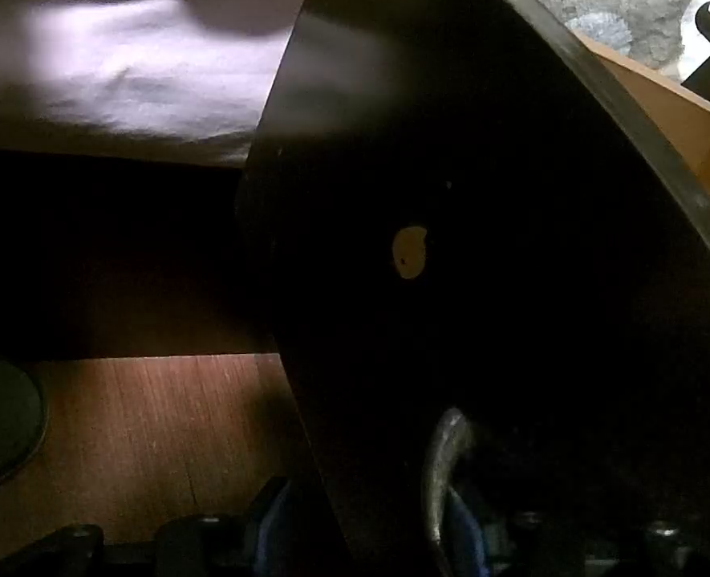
Need depth of the surface at <44, 112> from the camera. A rough figure will do. Tell me briefly.
Answer:
The surface at <44, 112> lies at roughly 27 centimeters from the camera.
Please report the distance between the lens and the surface at <66, 43>. A rough figure will do. Tell me briefly.
Answer:
Looking through the camera, the surface at <66, 43> is about 25 centimeters away.
What depth does the camera see the surface at <83, 103> at? A rough figure will do. Tell me briefly.
Answer:
The z-distance from the camera to the surface at <83, 103> is 27 centimeters.
